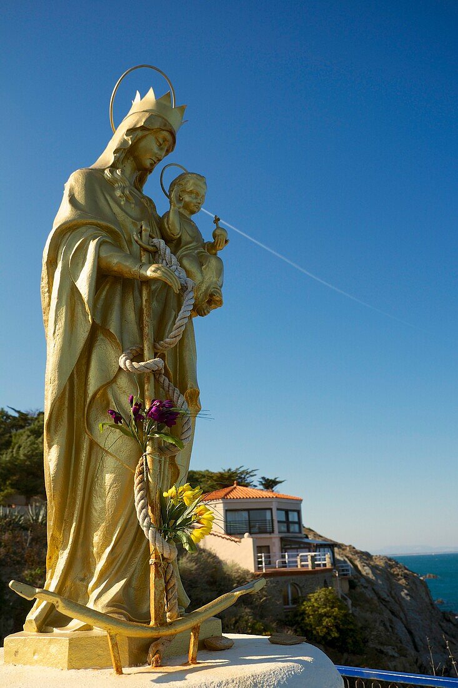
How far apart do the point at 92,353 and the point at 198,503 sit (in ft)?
5.69

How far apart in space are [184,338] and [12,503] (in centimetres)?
3350

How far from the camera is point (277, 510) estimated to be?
138ft

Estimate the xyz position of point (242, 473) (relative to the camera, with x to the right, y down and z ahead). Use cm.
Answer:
(128, 1263, 5506)

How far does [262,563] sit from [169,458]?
34.2 m

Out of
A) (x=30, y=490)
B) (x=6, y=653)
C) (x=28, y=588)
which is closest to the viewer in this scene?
(x=28, y=588)

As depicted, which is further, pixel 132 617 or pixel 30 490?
pixel 30 490

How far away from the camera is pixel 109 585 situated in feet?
14.5

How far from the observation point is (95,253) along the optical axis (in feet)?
16.0

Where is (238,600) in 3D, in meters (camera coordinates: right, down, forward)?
(0.52, 13.36, 29.53)

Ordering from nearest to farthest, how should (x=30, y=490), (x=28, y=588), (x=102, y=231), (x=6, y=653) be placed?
(x=28, y=588), (x=6, y=653), (x=102, y=231), (x=30, y=490)

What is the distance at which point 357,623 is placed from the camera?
3291cm

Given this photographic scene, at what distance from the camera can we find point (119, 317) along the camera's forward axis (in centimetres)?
507

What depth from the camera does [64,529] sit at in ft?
15.6

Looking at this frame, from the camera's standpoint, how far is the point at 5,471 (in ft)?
112

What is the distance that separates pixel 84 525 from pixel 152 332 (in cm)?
172

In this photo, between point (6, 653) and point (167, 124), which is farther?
point (167, 124)

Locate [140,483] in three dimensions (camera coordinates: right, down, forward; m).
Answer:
(-0.63, 1.00, 4.04)

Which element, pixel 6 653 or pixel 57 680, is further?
pixel 6 653

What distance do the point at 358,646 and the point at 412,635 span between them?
1503 centimetres

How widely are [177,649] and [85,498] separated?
141 cm

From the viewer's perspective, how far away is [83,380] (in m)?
5.00

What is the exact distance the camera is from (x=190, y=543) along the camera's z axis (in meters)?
3.76
